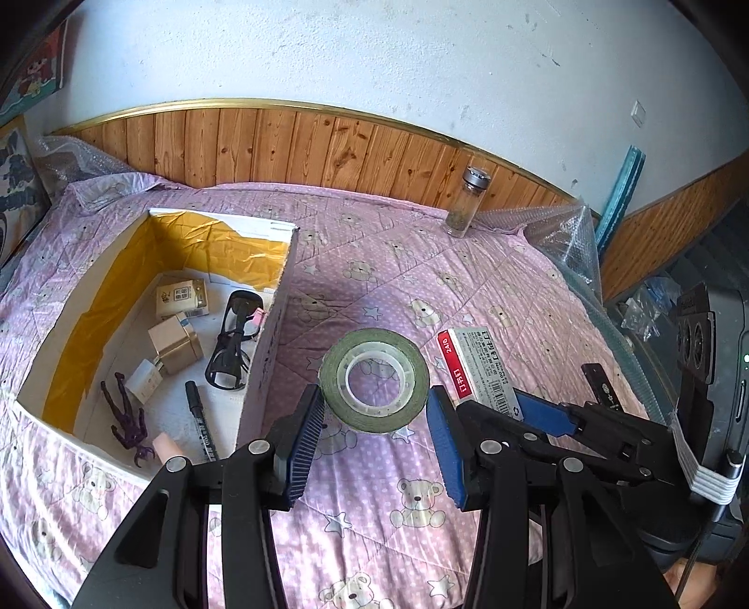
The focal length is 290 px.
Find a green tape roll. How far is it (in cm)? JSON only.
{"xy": [370, 343], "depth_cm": 12.8}
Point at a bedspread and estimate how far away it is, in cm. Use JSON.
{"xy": [375, 533], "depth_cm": 22.3}
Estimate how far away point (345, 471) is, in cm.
26.4
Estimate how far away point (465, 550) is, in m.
0.221
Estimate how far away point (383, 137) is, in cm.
59.5
